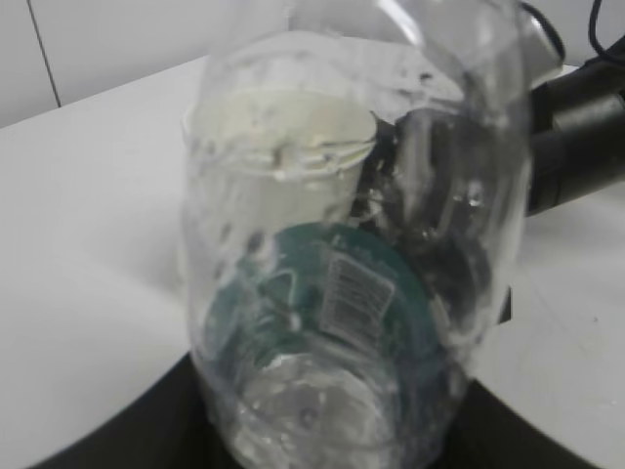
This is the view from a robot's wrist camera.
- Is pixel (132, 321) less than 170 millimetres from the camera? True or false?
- False
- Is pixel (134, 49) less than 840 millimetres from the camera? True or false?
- True
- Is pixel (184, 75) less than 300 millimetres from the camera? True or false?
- False
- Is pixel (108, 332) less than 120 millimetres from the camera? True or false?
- False
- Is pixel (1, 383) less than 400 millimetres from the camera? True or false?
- True
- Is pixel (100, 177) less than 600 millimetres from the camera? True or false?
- True
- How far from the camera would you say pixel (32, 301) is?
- Approximately 225 millimetres.
